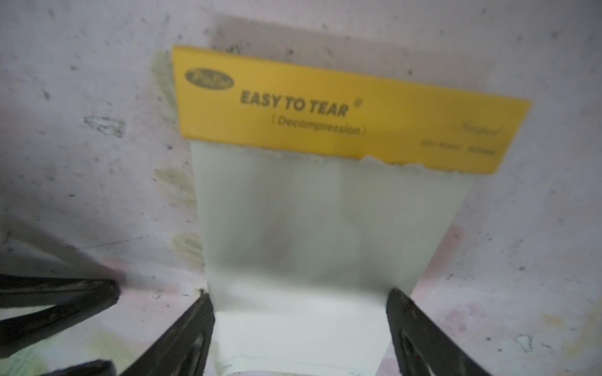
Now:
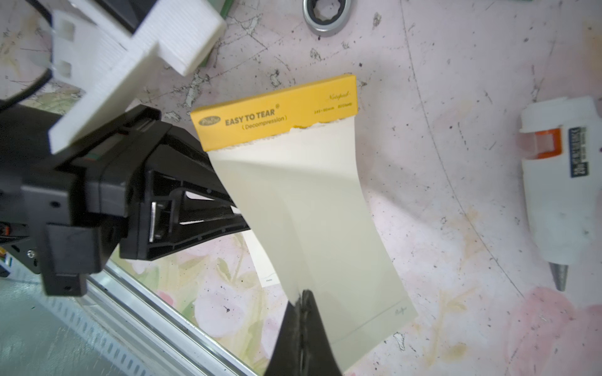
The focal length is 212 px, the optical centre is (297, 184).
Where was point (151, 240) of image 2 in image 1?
moved
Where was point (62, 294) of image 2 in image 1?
moved
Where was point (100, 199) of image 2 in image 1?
moved
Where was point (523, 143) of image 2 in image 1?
out of view
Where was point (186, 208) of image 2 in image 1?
moved
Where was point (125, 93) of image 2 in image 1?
moved
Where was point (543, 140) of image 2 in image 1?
out of view
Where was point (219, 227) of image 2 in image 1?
moved
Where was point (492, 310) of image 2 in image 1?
out of view
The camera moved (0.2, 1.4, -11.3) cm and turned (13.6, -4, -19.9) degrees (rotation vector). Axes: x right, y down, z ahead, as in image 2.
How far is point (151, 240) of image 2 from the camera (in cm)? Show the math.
Same point in image 1: it moved, so can't triangulate
Depth by eye ~ 12.3 cm
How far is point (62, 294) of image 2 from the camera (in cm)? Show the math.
Same point in image 1: it moved, so can't triangulate
Depth by eye ~ 9.8 cm
